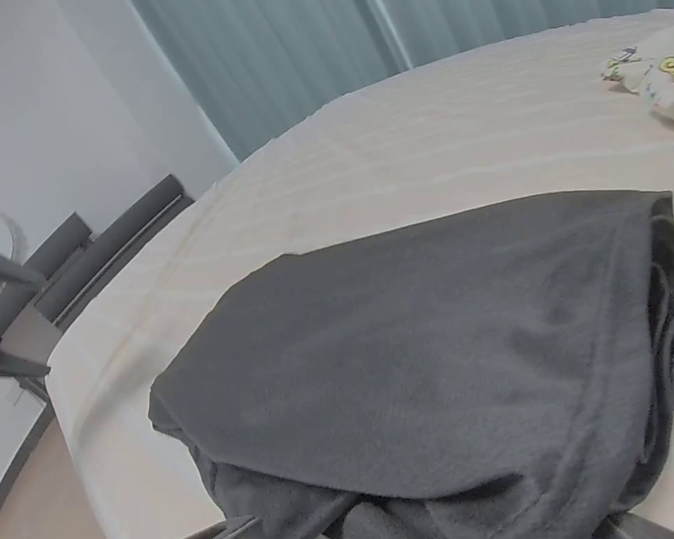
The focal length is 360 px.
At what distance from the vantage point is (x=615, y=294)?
100 millimetres

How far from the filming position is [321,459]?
124 millimetres

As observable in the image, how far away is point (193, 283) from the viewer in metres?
0.501

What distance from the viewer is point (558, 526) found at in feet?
0.207

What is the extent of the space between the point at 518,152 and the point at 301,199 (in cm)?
30.2

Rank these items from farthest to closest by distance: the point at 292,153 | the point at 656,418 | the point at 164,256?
the point at 292,153 → the point at 164,256 → the point at 656,418

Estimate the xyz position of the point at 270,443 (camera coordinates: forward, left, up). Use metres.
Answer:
(0.145, 0.031, -0.073)

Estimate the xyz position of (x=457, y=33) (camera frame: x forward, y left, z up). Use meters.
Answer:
(1.379, -0.457, 1.026)

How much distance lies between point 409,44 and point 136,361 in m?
1.680

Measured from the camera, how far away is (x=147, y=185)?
2.446m

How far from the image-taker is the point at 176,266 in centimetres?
63.2

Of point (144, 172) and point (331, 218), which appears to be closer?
point (331, 218)

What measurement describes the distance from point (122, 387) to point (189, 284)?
17.4 cm

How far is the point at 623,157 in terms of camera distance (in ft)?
0.703

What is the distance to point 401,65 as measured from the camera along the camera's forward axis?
1.621 m

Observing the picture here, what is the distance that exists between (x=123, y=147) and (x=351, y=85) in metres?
1.556

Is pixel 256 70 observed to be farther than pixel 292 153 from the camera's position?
Yes

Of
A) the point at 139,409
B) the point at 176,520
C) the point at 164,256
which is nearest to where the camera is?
the point at 176,520

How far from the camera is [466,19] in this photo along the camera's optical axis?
1.320 m

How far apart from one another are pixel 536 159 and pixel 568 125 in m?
0.076

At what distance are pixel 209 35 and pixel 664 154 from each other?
8.253ft

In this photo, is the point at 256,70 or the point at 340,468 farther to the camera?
the point at 256,70

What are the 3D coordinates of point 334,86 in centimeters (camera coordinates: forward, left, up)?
(190.7, 4.1, 98.3)
